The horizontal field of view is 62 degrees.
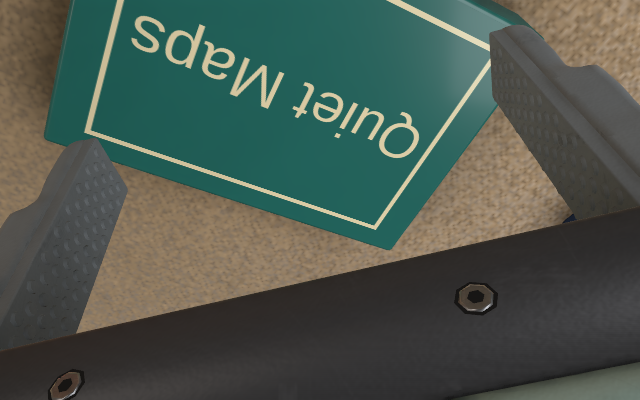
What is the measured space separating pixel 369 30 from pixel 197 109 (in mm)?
98

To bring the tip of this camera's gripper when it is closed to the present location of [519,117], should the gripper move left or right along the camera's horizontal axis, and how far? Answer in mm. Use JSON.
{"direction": "right", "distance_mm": 56}

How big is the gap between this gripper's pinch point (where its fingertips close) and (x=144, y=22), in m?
0.14

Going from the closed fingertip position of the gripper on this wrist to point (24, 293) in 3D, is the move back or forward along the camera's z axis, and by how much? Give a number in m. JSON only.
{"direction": "back", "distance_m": 0.045}

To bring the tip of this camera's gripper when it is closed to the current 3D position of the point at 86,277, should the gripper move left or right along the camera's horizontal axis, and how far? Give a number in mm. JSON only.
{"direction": "left", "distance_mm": 50}

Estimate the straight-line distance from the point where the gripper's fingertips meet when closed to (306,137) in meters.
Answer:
0.14

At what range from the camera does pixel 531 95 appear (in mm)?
117

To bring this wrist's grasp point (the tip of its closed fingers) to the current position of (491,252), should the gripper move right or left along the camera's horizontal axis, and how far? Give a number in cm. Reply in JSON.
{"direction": "right", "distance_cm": 2.8}

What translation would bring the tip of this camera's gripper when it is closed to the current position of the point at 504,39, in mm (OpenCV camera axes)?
(54, -17, -18)

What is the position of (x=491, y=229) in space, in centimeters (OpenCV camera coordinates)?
(13.0, 2.2, 40.2)

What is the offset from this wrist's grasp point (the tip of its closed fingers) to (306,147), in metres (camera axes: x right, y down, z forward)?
(0.000, -0.006, 0.148)

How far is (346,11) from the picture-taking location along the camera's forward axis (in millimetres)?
253

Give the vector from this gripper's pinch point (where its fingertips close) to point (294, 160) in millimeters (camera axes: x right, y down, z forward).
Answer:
(-7, 1, 153)

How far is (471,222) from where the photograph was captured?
1.299 feet

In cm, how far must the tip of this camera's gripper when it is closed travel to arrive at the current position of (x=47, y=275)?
7.5

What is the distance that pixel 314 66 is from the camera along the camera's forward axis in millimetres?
269

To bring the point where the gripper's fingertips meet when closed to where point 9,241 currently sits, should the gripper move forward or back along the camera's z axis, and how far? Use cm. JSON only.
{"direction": "back", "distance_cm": 3.3}

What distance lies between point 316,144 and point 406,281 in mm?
238

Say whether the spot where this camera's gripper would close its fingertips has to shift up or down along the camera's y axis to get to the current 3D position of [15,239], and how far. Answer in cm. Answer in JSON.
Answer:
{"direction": "down", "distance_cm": 3.3}

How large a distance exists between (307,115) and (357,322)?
0.23 metres
